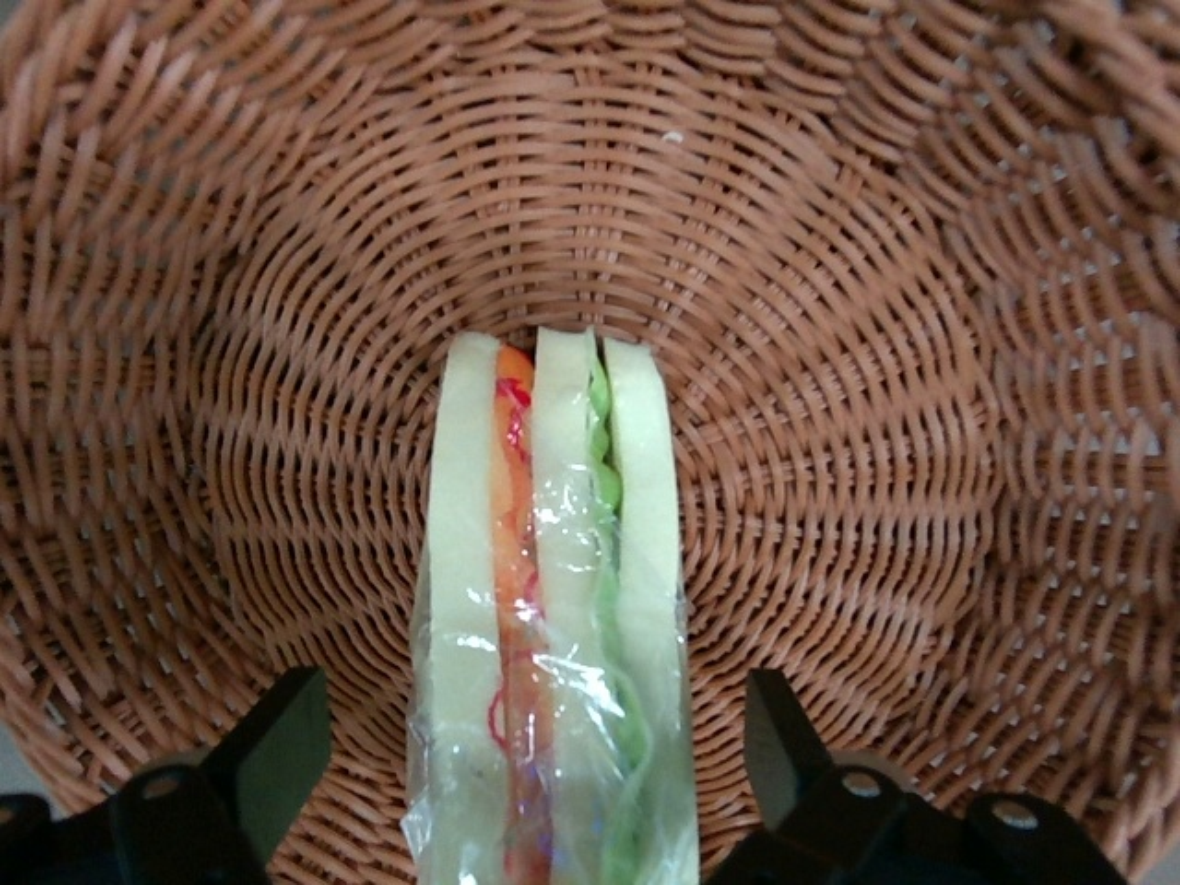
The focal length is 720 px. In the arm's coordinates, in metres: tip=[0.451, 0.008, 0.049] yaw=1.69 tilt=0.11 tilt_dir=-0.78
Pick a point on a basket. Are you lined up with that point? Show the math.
Basket: at (878, 222)
Going straight down, the gripper lands at: (541, 681)
Gap right in the picture ≈ 0.077 m
Gap up in the picture ≈ 0.103 m
Picture right, in the arm's axes = (cos(yaw), sin(yaw)) = (cos(1.69), sin(1.69)) = (-0.119, 0.993)
Picture up, in the arm's axes = (-sin(yaw), cos(yaw)) = (-0.993, -0.119)
Move = gap right × picture right + gap up × picture up = 0.077 × (-0.119, 0.993) + 0.103 × (-0.993, -0.119) = (-0.111, 0.064) m
Goal = tip + move = (0.451, 0.008) + (-0.111, 0.064) = (0.340, 0.072) m
Length of the move = √((-0.111)² + 0.064²) = 0.128 m
Lined up (within 0.02 m)? 0.128 ≥ 0.02, so no
